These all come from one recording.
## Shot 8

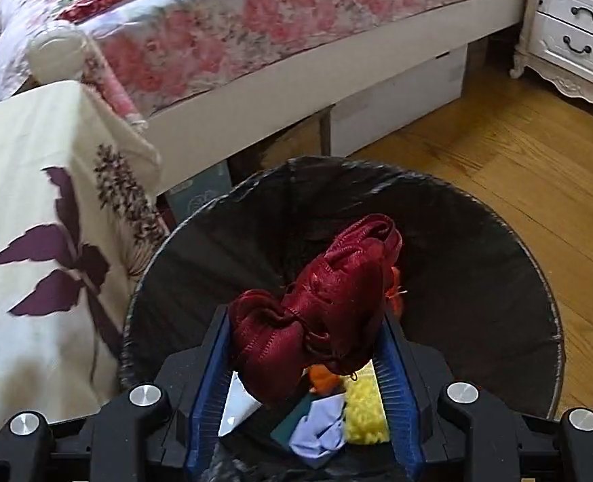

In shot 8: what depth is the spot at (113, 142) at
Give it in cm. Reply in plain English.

The spot at (113, 142) is at a depth of 35.9 centimeters.

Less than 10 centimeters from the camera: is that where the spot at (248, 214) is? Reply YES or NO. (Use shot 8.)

NO

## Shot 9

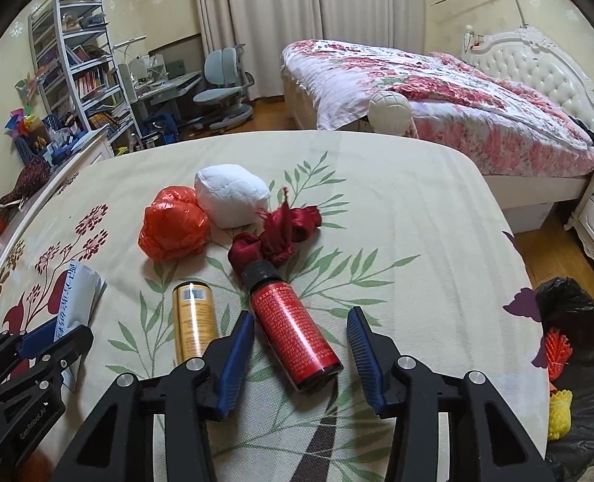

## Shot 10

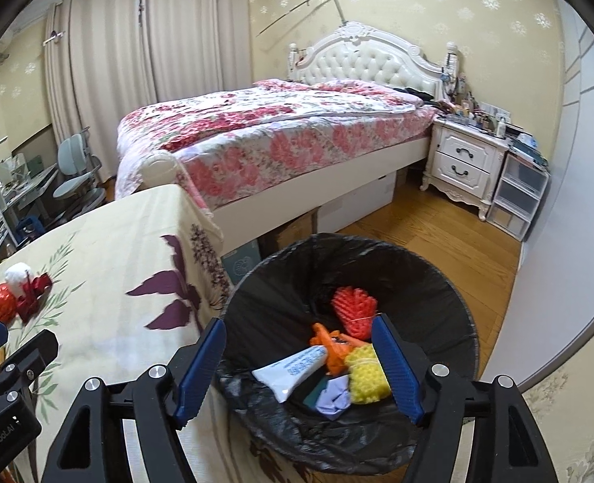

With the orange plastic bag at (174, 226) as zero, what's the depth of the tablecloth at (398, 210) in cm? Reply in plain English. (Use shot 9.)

Subtracting the depth of the orange plastic bag at (174, 226) from that of the tablecloth at (398, 210) gives 4.2 centimeters.

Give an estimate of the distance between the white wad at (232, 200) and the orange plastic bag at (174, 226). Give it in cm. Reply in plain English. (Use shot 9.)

The real-world distance between the white wad at (232, 200) and the orange plastic bag at (174, 226) is approximately 4.1 centimeters.

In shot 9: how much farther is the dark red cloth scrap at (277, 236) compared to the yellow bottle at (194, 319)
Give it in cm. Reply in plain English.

How much farther the dark red cloth scrap at (277, 236) is than the yellow bottle at (194, 319) from the camera: 2.6 centimeters.

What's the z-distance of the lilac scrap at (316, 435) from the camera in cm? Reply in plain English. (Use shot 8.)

The distance from the camera to the lilac scrap at (316, 435) comes out to 27.4 centimeters.

